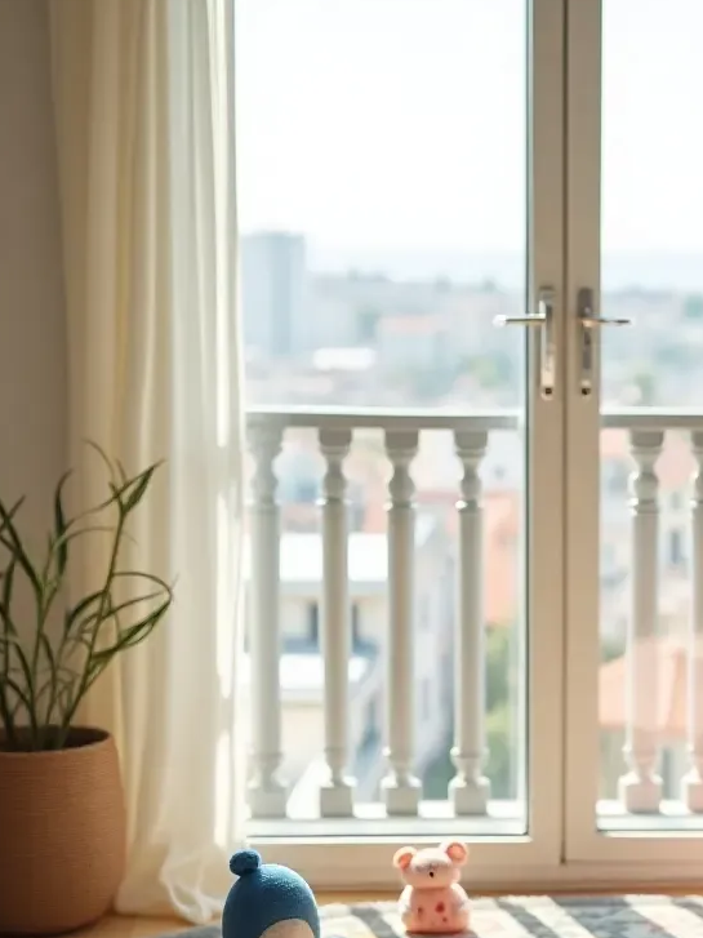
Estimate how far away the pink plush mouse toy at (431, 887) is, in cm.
376.4
